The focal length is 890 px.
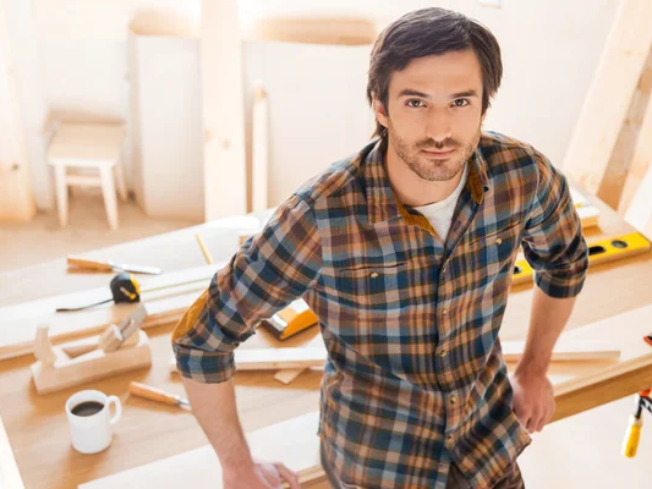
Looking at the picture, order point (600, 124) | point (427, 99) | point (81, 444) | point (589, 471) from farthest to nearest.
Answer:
point (600, 124) > point (589, 471) > point (81, 444) > point (427, 99)

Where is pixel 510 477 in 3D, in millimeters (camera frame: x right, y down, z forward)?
(355, 448, 1721)

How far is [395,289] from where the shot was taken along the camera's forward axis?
1.52 meters

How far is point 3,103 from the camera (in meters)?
3.59

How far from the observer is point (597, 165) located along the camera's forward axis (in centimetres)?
336

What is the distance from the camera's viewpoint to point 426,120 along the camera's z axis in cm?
142

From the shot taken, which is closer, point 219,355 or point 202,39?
point 219,355

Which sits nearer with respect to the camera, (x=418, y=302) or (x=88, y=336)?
(x=418, y=302)

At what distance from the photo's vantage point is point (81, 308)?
2.12 meters

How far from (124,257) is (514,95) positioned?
1961mm

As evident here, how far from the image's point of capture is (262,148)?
3.75 metres

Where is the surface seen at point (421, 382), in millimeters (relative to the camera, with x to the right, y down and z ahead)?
(170, 246, 1596)

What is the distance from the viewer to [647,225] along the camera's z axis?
124 inches

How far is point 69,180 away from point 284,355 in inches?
80.7

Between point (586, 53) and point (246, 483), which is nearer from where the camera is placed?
point (246, 483)

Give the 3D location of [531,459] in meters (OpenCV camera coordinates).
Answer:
(0.63, 0.66, 2.75)

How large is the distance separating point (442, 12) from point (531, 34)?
225 cm

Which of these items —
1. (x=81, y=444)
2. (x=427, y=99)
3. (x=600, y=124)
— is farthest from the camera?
(x=600, y=124)

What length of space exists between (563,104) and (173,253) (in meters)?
1.97

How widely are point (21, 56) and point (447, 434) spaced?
2749 mm

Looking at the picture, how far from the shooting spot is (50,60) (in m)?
3.73

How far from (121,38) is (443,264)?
8.38 ft

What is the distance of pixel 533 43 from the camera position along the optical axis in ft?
11.7
